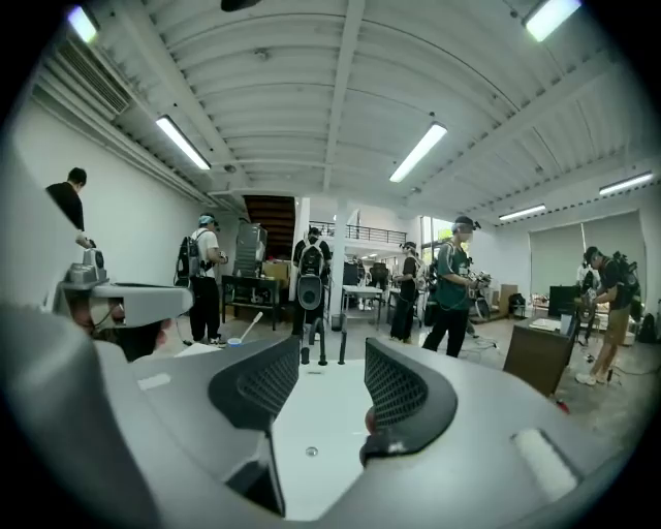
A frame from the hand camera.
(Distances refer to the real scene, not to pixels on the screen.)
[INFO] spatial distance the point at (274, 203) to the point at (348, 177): 1.84 metres.
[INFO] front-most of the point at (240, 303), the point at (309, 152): The point at (309, 152).
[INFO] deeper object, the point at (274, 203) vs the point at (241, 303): The point at (274, 203).
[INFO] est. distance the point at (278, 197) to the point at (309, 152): 1.61 metres.
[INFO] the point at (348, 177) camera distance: 2.71 metres.
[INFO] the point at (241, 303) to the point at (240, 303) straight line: 0.02 metres.
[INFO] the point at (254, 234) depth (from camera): 3.04 metres.
